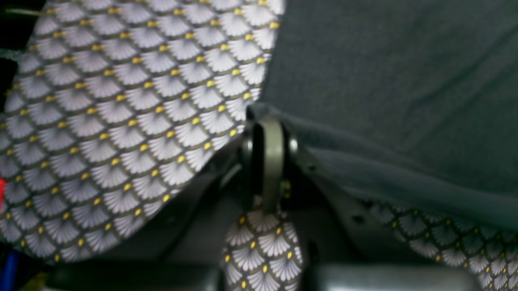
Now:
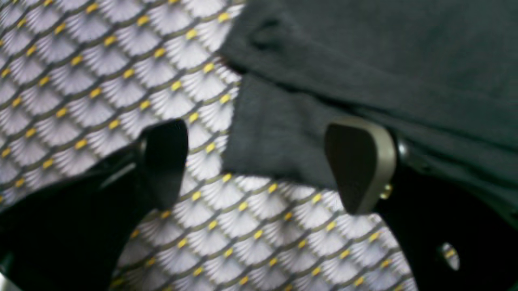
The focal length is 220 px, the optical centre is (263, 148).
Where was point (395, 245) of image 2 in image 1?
hidden
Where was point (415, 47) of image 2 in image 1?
[407, 33]
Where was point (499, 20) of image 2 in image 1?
[470, 19]
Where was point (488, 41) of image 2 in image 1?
[462, 34]
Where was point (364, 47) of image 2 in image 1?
[367, 30]
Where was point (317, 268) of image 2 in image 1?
hidden
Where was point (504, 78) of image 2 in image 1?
[475, 62]
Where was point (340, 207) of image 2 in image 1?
hidden
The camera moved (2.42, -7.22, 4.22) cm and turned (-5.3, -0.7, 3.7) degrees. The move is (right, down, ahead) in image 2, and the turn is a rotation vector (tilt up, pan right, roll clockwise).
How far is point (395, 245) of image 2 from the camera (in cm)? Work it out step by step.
Match in image 1: hidden, so can't triangulate
Depth by eye: about 19.1 cm
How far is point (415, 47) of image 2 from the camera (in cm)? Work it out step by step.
Match in image 1: (407, 33)
Lens distortion: small
Corrected for the turn = (407, 33) rotated by (5.3, 0.7, -3.7) degrees = (410, -5)
Parallax in y = -5 - 47 = -52 px
Pixels from centre = -5 - 148 = -153 px
Depth = (focal length * move down - pixels from centre * move ahead) / parallax = (220 * (-7.22) - (-153) * 4.22) / (-52) = (-1588.4 - (-645.66)) / (-52) = -942.74 / (-52) = 18.1 cm
